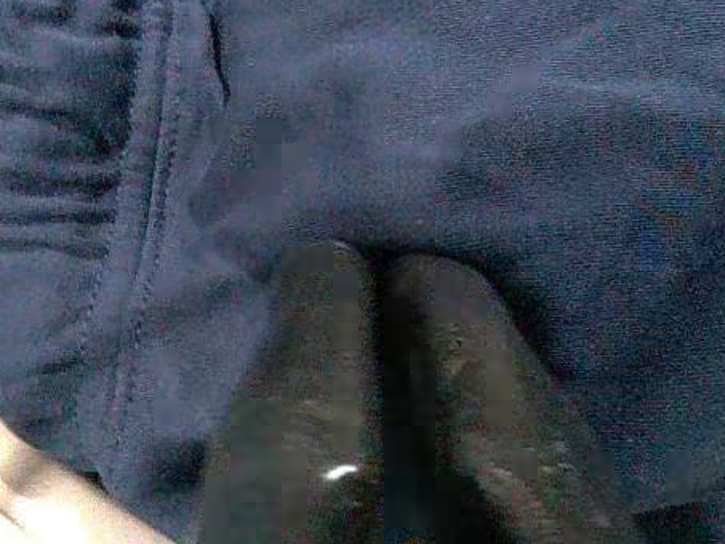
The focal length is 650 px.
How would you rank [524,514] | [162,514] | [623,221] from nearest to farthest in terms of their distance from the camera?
[524,514] < [623,221] < [162,514]

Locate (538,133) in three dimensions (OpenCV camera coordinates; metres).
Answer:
(0.024, -0.019, 0.088)

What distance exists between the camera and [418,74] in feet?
0.325

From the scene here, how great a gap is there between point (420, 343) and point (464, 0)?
5.7 centimetres

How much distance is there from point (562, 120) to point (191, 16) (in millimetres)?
94

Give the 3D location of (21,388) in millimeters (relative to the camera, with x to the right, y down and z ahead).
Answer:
(-63, 21, 117)

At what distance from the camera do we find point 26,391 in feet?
0.385

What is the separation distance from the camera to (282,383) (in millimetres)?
60

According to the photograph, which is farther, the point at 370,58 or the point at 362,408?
the point at 370,58

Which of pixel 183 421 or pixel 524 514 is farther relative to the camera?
pixel 183 421

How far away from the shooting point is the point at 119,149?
5.27 inches

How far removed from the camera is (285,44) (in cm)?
11.9

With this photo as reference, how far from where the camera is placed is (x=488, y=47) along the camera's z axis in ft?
0.321

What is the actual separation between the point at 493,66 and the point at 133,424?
8.6 centimetres

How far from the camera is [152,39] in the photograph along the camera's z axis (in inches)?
5.51

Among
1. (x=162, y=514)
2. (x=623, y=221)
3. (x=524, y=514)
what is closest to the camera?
(x=524, y=514)

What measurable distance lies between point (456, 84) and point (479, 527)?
6.4cm

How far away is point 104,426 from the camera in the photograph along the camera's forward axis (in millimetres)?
116

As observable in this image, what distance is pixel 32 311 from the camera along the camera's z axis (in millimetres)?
117

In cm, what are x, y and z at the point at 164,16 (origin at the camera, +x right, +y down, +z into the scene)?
(-4.5, -5.8, 14.3)

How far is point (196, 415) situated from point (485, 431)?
6.6cm

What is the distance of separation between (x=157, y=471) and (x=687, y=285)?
9.1 centimetres

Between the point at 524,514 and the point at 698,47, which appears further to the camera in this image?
the point at 698,47
